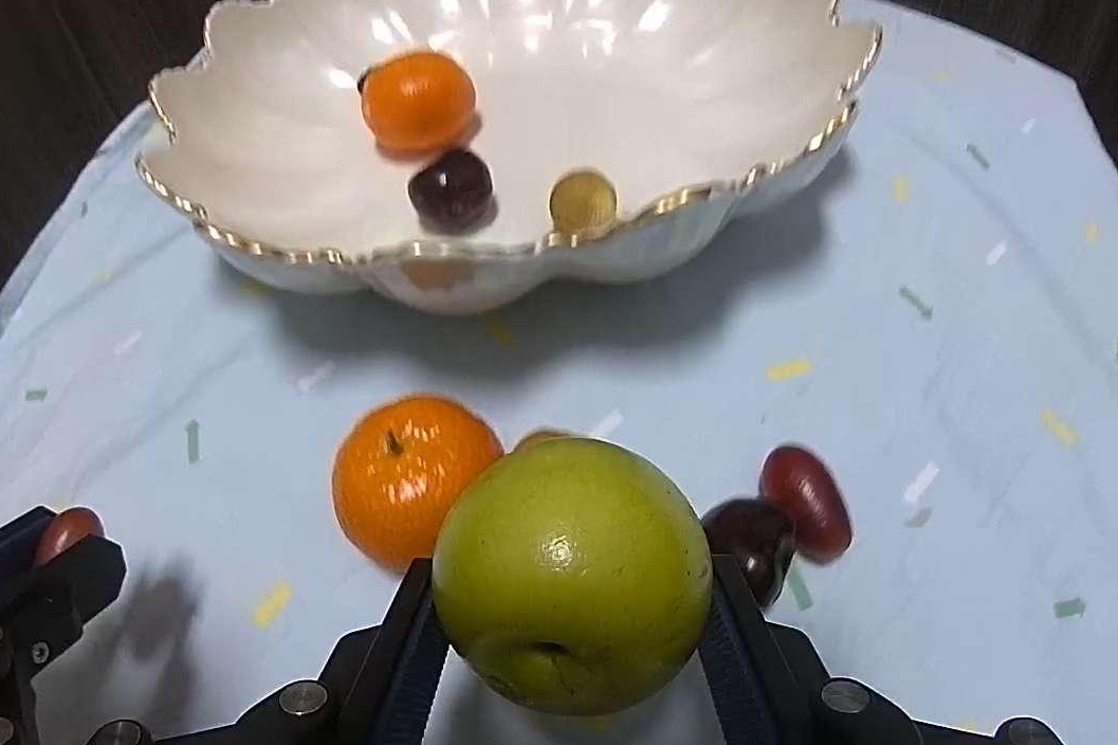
* **gripper opening for the green apple seen at (570, 563):** 4.4 cm
* **the white scalloped bowl seen at (646, 48) range from camera:** 28.3 cm
* **sensor-to-green apple seen at (570, 563) distance:** 9.0 cm
